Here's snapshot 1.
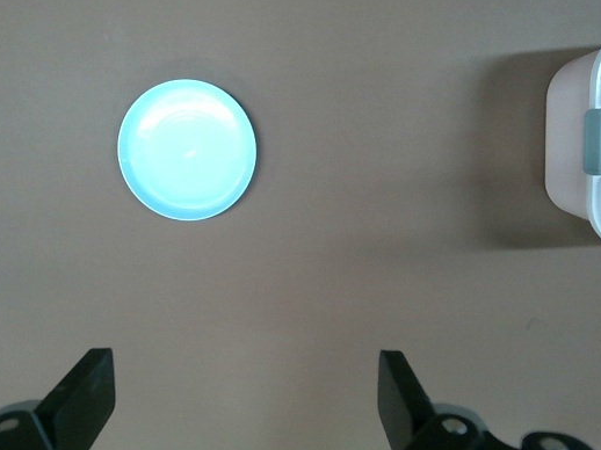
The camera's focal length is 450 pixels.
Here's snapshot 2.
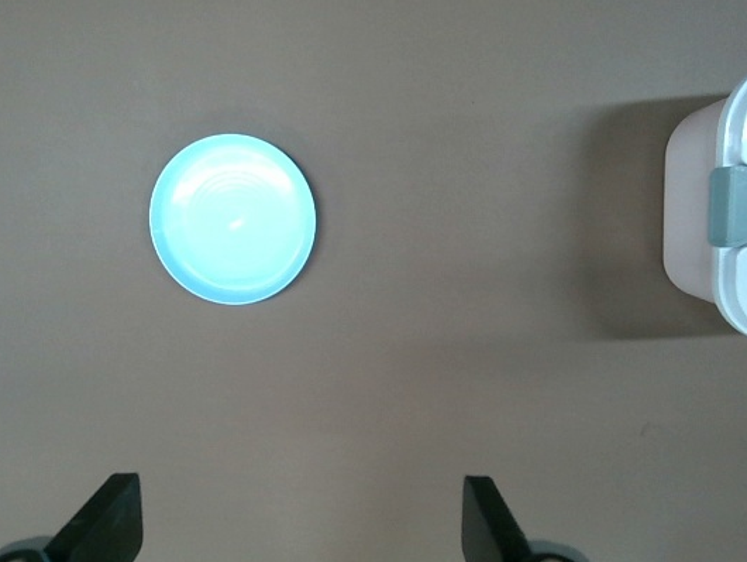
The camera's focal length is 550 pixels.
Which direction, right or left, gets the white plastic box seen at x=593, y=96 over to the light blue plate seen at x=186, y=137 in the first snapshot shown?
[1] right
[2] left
2
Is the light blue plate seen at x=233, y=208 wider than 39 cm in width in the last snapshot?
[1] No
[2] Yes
1
